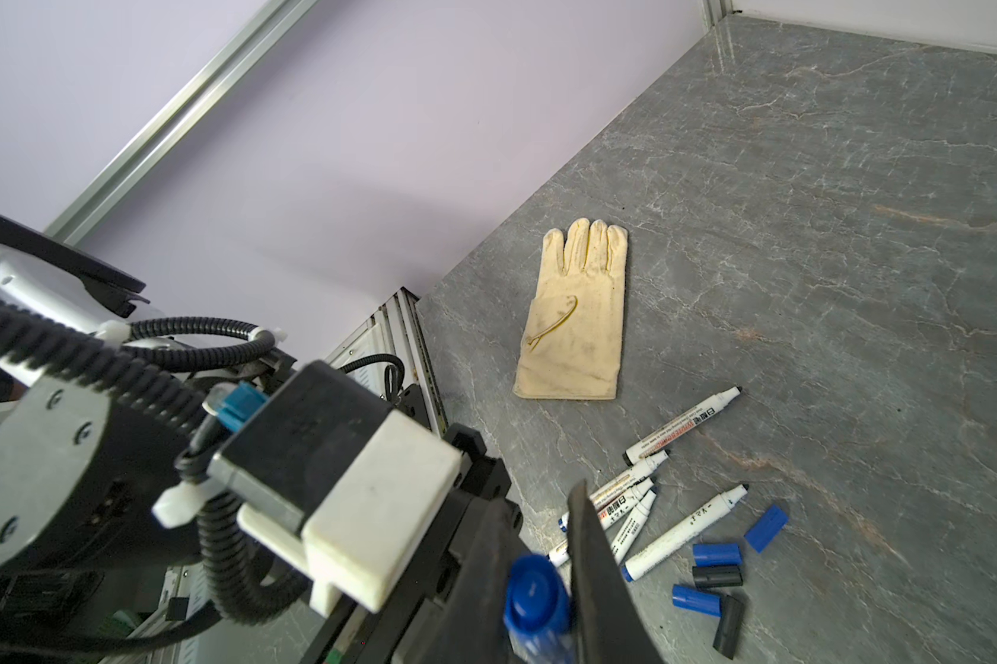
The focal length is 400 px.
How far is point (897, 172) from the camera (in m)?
0.39
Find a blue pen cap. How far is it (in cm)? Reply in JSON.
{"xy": [710, 554], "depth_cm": 30.9}
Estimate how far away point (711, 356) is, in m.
0.40
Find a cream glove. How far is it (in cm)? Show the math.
Pixel: (572, 336)
Opposite edges: (563, 398), (590, 222)
Apparent size = √((590 − 563)² + (398 − 222)²) = 178 px
Real size ≈ 23.7 cm
Distance from the camera = focal length × real size ÷ apparent size = 400 × 23.7 ÷ 178 = 53.3 cm
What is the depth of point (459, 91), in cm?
59.3
